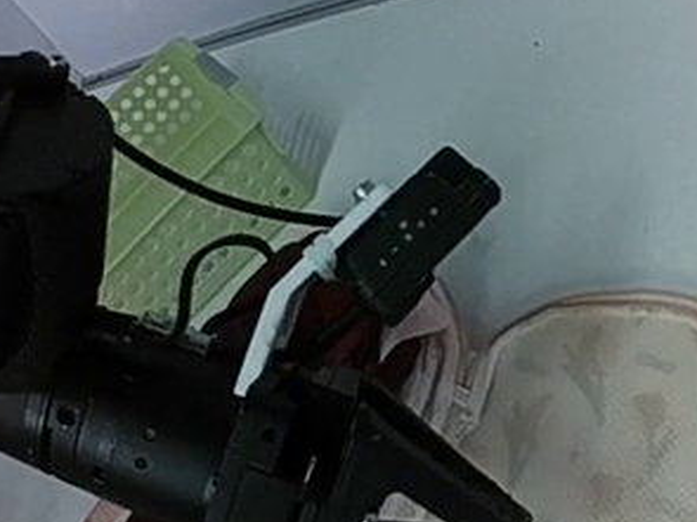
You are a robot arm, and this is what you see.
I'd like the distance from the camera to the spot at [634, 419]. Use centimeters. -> roughly 35.6cm
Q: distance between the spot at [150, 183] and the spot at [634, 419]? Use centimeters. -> roughly 32.8cm
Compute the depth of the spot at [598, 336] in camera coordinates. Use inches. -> roughly 15.4in
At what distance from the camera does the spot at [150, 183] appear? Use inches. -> roughly 20.2in
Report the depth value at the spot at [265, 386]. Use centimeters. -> roughly 21.4cm
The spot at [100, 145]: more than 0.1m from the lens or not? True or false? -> true
